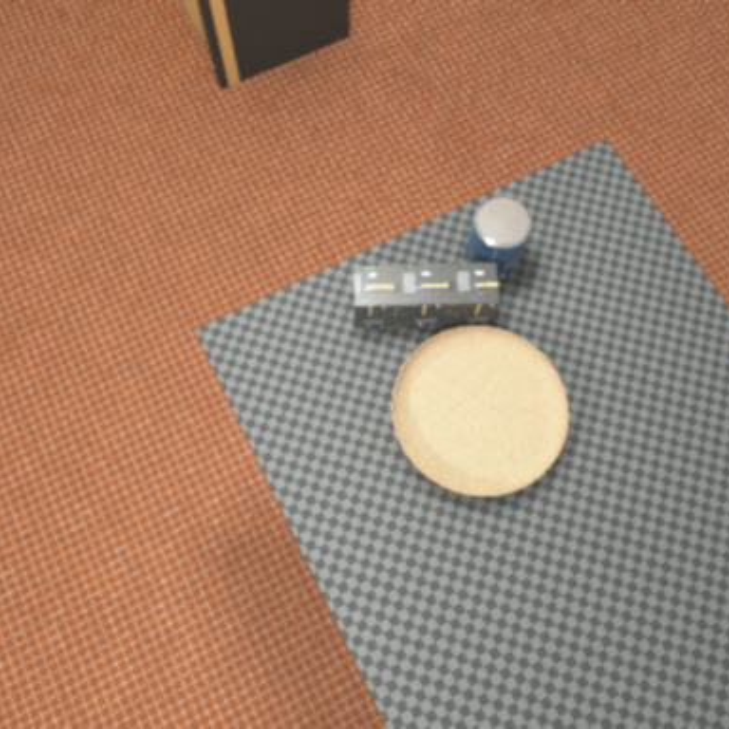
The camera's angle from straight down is 19°.
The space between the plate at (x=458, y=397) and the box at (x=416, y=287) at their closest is 1.3 cm.
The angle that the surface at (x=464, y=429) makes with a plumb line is 90°.
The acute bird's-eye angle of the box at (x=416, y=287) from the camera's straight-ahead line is 86°.
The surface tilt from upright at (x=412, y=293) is 90°.
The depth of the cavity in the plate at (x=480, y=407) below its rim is 2.2 cm.
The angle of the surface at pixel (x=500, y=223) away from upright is 90°.
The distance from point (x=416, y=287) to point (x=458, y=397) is 15.4 cm.
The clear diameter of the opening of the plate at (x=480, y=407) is 22.2 cm.
